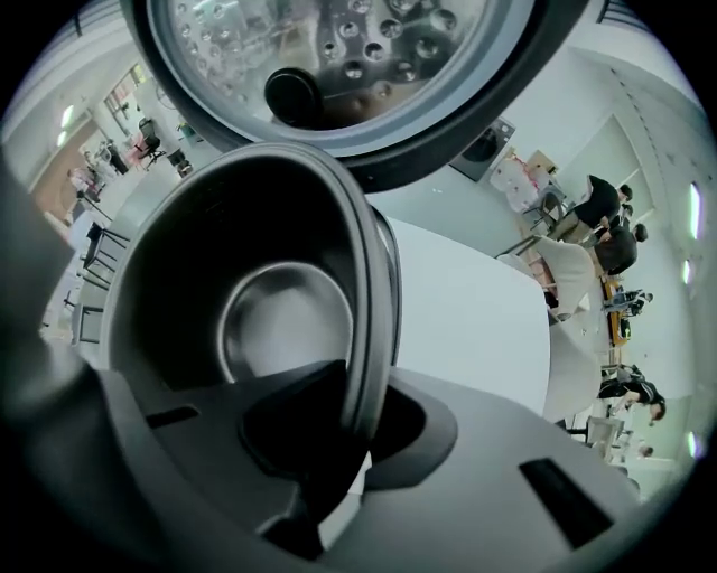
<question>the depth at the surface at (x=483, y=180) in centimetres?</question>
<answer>approx. 181cm</answer>
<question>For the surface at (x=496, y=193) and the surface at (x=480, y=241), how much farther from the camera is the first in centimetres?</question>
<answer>approx. 33cm</answer>
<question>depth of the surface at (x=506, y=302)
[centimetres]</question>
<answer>approx. 35cm</answer>
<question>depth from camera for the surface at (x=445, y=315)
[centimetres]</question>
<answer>approx. 33cm</answer>
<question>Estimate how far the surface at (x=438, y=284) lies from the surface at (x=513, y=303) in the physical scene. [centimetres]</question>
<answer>approx. 24cm</answer>
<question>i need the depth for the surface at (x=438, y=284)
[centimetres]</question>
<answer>approx. 35cm</answer>
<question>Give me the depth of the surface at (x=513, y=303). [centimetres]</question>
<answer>approx. 35cm</answer>
